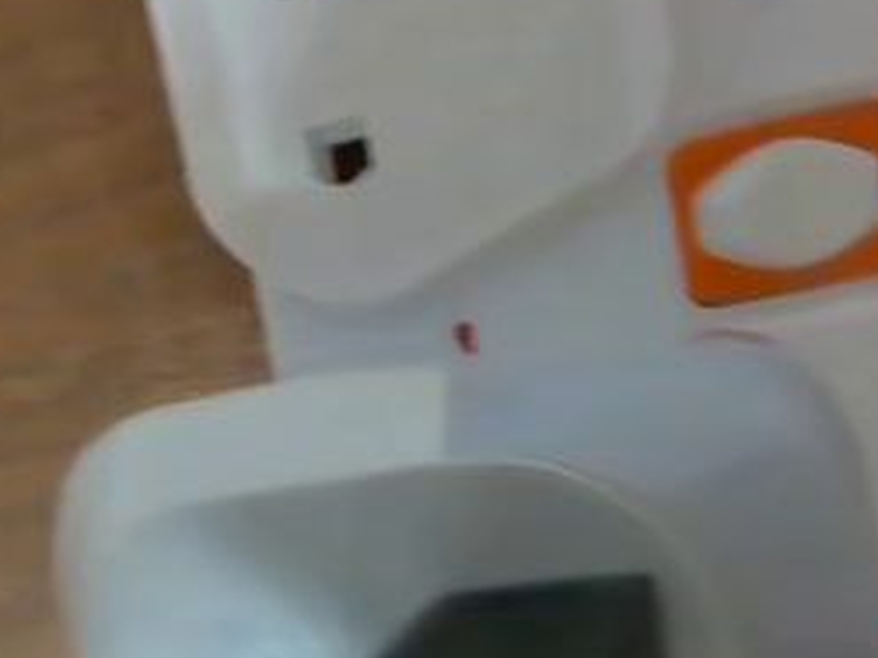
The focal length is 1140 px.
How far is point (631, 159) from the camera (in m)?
0.105
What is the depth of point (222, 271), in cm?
14.9
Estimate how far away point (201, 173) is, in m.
0.114
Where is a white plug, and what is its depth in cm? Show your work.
Position in the image: (418, 47)
Edges: (166, 68), (669, 68)
Apparent size = 669 - 166 = 503 px
True size ≈ 4.8 cm
Distance from the camera = focal length · true size / apparent size = 1140 · 4.8 / 503 = 10.9 cm
